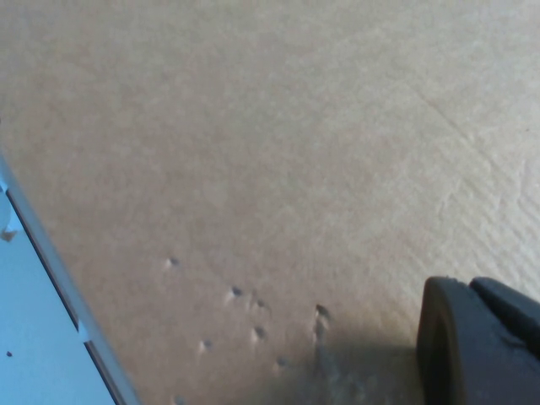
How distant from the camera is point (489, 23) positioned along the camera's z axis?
0.585 feet

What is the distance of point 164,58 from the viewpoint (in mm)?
162

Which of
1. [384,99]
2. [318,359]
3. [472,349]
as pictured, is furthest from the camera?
[384,99]

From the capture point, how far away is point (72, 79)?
15.6cm

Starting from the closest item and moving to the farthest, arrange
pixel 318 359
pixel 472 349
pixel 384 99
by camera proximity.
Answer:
pixel 472 349 < pixel 318 359 < pixel 384 99

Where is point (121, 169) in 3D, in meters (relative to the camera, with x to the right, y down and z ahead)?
(-0.039, -0.011, 0.142)

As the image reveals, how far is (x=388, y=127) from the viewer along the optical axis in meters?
0.153

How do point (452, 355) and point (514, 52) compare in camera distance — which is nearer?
point (452, 355)

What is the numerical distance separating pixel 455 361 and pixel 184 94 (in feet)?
0.357

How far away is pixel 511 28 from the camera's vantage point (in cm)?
17.8

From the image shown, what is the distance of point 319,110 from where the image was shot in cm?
15.5

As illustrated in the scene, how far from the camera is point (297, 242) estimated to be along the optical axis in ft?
0.437

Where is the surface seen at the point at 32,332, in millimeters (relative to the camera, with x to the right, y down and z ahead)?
(-171, 91, 379)

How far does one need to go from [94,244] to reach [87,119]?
4.0 centimetres

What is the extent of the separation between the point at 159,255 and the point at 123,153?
0.109 feet

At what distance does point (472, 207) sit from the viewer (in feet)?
0.465

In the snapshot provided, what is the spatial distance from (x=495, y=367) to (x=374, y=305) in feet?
0.154

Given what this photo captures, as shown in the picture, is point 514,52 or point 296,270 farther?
point 514,52

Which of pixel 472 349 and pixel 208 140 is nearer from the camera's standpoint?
pixel 472 349

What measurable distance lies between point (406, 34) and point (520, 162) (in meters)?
0.057

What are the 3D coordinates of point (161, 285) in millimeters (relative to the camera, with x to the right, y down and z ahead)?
(-25, 19, 126)

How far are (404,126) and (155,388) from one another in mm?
101

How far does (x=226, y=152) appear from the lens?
0.146 m
